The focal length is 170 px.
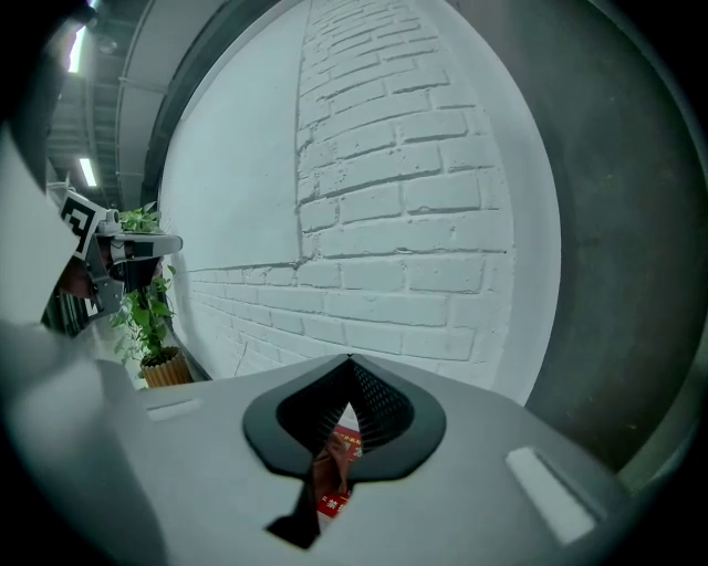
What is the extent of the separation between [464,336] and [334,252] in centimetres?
25.8

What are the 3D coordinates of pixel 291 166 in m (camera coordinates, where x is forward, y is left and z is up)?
(0.292, 0.128, 0.232)

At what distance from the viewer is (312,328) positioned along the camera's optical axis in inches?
13.81

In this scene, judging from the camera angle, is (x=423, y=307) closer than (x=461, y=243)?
No

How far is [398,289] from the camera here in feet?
0.853

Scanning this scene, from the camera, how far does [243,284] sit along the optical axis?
42.0 centimetres

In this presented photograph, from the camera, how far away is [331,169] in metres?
0.266

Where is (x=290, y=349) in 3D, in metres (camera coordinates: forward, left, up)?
(0.410, 0.170, -0.189)

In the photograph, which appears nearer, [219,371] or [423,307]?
[423,307]

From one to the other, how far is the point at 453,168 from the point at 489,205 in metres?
0.074

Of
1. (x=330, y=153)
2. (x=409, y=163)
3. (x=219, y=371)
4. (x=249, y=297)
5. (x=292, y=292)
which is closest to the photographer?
(x=409, y=163)

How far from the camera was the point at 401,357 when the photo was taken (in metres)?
0.276

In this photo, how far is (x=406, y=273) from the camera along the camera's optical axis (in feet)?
0.824

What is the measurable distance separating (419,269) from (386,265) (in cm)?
5.2

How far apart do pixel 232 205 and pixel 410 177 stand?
448mm

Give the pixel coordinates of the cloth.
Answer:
(326, 470)

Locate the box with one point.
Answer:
[350,442]

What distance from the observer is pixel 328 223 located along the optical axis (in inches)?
11.37

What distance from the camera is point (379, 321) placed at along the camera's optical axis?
283 millimetres
